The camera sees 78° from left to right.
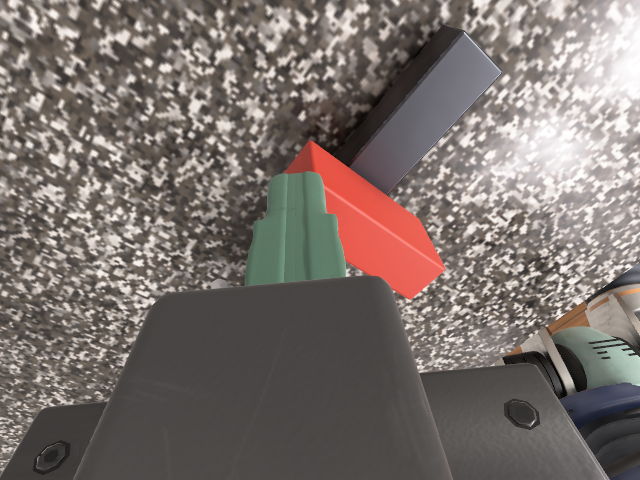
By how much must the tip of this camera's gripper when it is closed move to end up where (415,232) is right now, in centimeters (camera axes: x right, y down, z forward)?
(6.7, 1.6, 7.2)

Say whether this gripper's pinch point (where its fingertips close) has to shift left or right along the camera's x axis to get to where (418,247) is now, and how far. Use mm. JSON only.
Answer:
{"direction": "right", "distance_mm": 65}

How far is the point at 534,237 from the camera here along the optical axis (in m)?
0.333

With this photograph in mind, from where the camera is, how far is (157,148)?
0.884 feet

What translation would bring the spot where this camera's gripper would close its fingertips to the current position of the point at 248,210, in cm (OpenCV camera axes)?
(-4.5, -0.2, 13.3)

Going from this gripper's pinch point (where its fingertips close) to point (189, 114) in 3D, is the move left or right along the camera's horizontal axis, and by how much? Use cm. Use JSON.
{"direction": "left", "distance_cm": 7.6}

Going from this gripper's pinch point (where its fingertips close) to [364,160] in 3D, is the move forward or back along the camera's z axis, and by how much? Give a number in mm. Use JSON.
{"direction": "forward", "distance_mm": 81}

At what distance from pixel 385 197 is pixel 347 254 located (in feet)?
0.190

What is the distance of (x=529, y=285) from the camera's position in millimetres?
363

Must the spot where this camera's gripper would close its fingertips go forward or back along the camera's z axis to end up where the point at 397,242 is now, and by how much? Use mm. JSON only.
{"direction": "forward", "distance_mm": 46}

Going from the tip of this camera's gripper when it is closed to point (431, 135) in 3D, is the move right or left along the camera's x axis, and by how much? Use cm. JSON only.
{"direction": "right", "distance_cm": 7.8}

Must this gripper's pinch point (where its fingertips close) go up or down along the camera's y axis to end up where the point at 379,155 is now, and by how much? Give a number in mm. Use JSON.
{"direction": "up", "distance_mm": 32}

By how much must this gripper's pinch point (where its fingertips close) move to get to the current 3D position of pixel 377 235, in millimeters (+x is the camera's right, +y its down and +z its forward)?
(40, 18, 43)

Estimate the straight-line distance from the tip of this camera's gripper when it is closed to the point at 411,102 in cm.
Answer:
10.7

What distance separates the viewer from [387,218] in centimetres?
22.1

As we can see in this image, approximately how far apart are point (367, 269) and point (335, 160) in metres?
0.069

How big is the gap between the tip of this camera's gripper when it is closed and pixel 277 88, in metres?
0.116

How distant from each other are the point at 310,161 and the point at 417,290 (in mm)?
98

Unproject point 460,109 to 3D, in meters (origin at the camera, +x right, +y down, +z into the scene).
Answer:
(0.083, -0.077, 0.234)

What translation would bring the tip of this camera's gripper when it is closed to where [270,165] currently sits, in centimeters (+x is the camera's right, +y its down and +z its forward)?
(-2.6, -3.2, 11.4)
